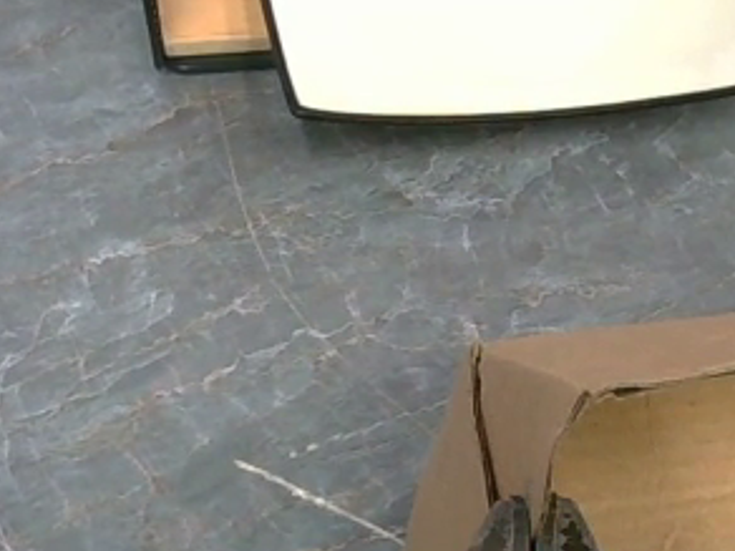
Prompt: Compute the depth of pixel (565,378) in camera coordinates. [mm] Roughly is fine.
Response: 134

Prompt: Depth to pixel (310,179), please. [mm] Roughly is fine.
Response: 414

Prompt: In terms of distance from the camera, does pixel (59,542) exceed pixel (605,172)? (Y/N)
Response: N.

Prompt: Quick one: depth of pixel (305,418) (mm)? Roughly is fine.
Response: 361

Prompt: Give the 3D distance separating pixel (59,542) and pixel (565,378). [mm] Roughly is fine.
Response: 250

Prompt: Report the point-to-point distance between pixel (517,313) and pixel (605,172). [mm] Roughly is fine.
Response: 83

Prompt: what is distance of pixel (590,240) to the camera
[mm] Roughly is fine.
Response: 406

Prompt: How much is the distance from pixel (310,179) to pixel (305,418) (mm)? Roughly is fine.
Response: 103

